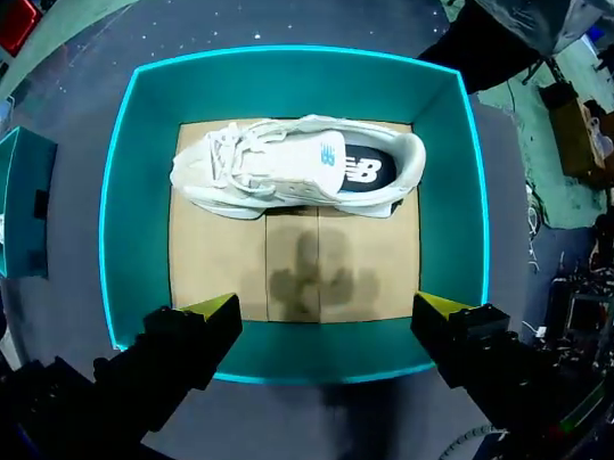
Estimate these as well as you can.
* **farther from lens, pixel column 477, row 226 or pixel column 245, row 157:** pixel column 245, row 157
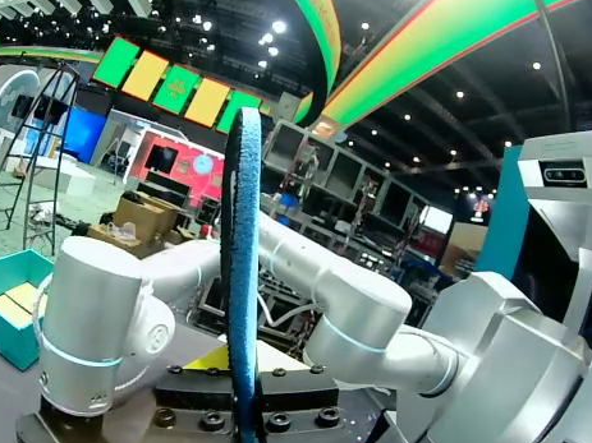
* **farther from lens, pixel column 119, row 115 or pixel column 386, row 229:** pixel column 119, row 115
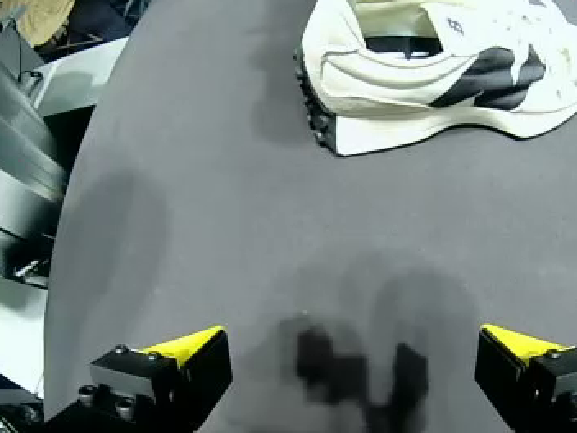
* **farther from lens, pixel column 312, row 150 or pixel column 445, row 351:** pixel column 312, row 150
